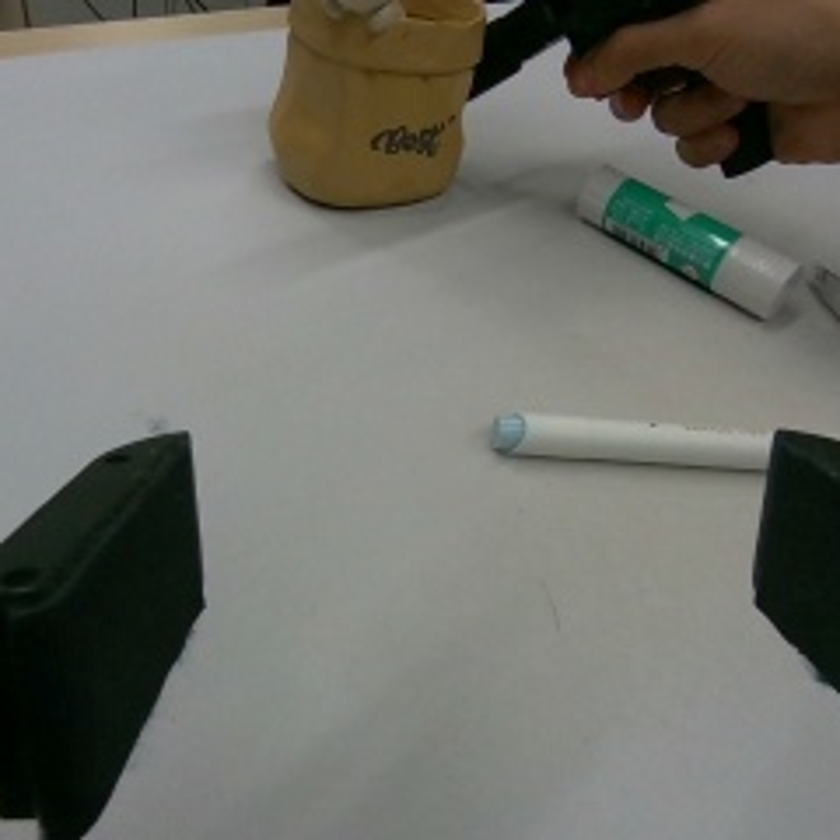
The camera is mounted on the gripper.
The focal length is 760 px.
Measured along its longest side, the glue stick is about 9.4 cm.
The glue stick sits 30.5 cm from the camera.
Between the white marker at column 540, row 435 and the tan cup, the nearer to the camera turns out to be the white marker.
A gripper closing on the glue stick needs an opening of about 2.4 cm.
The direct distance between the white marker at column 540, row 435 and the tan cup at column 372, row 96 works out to 15.5 cm.
